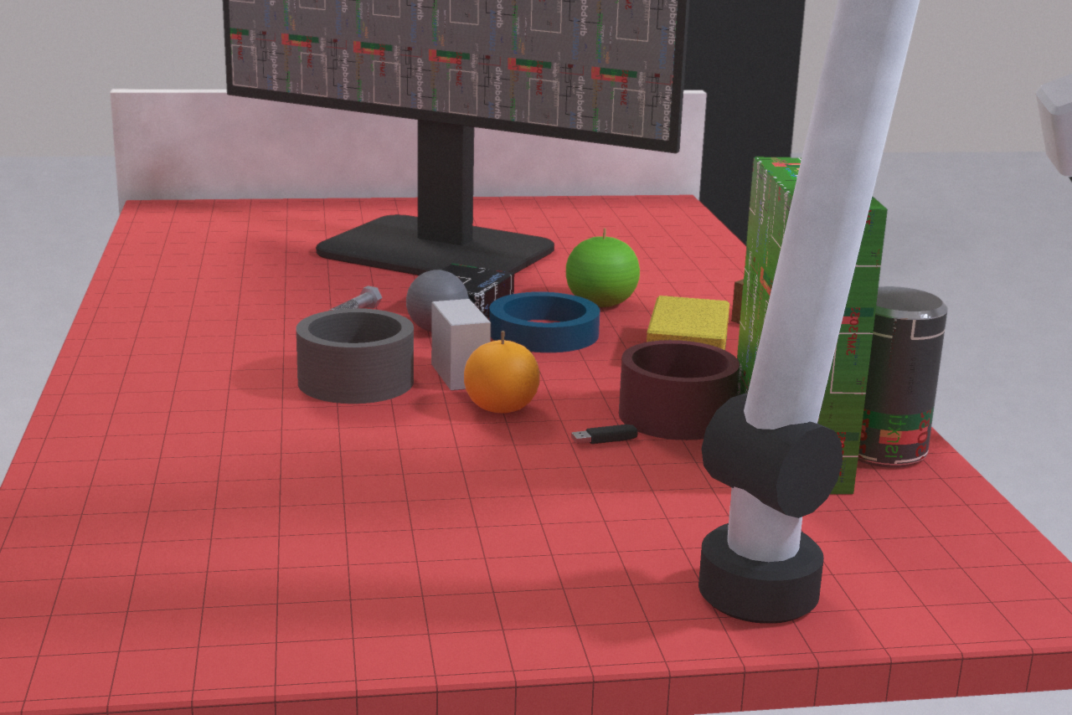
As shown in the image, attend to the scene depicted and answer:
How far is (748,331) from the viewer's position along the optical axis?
3.580ft

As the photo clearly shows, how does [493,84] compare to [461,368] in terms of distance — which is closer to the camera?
[461,368]

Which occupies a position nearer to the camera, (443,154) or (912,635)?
(912,635)

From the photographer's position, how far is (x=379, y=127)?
174.1 centimetres

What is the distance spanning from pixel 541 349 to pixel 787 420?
470 mm

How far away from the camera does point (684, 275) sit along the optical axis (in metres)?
1.496

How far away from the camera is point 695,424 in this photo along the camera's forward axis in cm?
109.2

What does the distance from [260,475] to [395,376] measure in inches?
6.82

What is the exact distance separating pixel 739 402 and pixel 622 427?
0.252 meters

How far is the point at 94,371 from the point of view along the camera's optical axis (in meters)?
1.193

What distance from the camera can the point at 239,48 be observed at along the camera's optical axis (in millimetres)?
1576

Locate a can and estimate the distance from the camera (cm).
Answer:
[902,377], 103.0 cm

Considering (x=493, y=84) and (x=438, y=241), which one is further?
(x=438, y=241)

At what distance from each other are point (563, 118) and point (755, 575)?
70.4 centimetres

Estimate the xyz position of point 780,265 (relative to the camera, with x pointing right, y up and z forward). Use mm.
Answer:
(139, 52, 813)

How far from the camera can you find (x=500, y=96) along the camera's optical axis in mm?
1451

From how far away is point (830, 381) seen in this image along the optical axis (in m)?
0.982

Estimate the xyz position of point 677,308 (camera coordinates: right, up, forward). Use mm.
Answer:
(127, 44, 1279)
